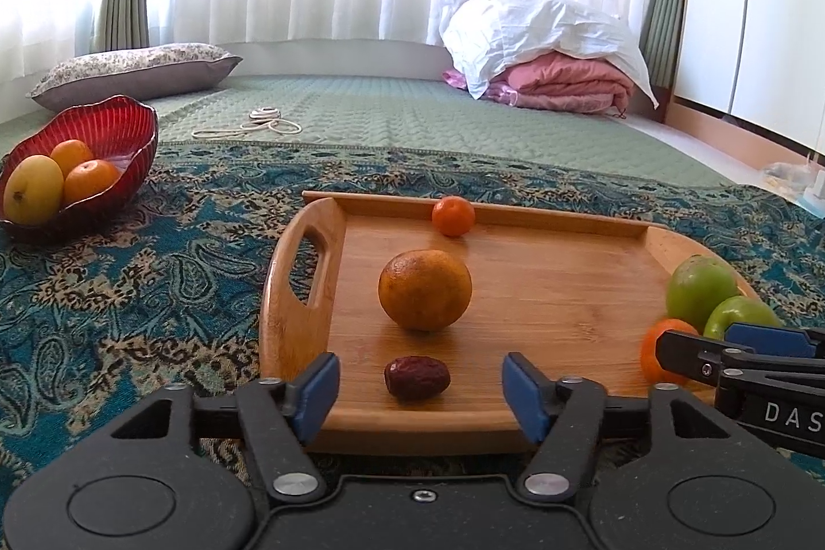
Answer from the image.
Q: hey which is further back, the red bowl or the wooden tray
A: The red bowl.
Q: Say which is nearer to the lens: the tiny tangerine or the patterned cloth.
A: The patterned cloth.
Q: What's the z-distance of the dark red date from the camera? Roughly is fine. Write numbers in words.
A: Eight inches.
